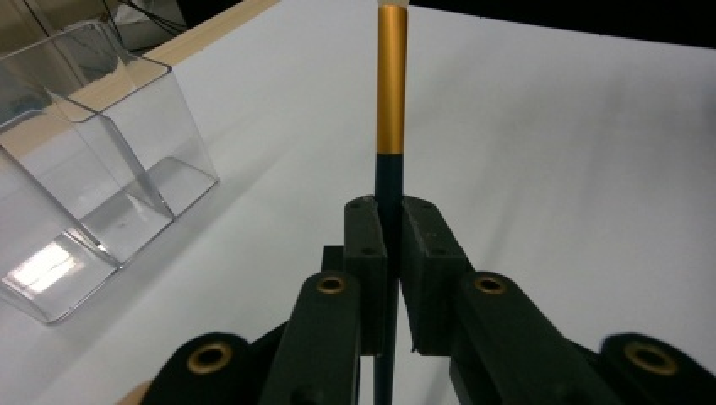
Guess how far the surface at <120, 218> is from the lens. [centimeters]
around 20.2 centimeters
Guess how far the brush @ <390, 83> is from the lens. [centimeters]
around 8.0 centimeters
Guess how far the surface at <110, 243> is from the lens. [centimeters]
around 20.2 centimeters
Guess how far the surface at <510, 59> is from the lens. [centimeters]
around 36.1 centimeters
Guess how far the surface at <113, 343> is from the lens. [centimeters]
around 18.4 centimeters
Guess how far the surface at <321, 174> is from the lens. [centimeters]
around 26.3 centimeters
